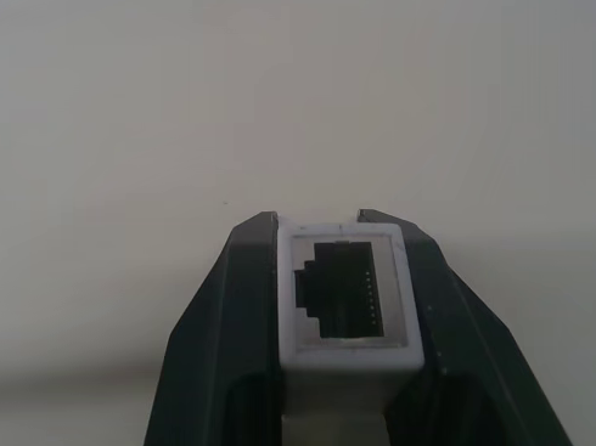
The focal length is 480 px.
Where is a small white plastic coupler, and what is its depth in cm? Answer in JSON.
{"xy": [342, 295], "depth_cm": 7.0}
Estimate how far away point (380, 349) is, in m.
0.06
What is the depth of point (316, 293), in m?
0.07
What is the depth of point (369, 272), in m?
0.07
